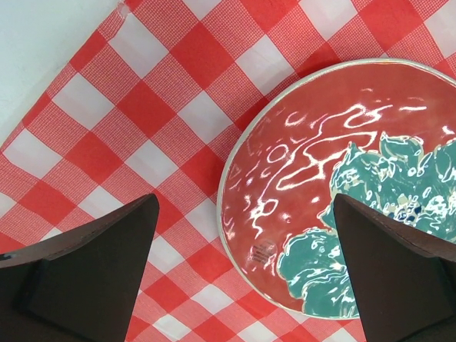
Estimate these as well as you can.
1. Verify: TCP axis passes within 31 millimeters of the cloth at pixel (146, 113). (yes/no)
No
2. Verify: TCP axis passes within 40 millimeters of the plate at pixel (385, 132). (yes/no)
No
3. Tell me whether the jaws would still fall short of the cloth once pushed 40 millimeters along their axis. (yes/no)
Yes
4. Moving forward 40 millimeters along where it's aimed, does the hand stay short of the plate? (yes/no)
Yes
